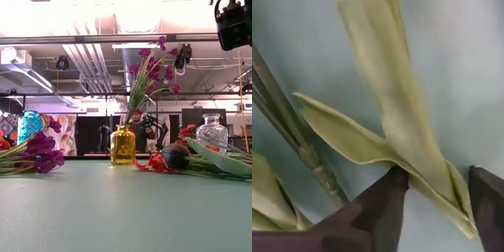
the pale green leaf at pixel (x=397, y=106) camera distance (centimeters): 8.4
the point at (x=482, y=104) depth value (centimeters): 9.5
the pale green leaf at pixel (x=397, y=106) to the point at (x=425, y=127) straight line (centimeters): 1.3
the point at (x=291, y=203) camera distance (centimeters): 10.1
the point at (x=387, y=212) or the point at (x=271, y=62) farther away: point at (x=271, y=62)
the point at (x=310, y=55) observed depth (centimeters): 9.1
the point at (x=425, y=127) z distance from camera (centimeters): 8.8
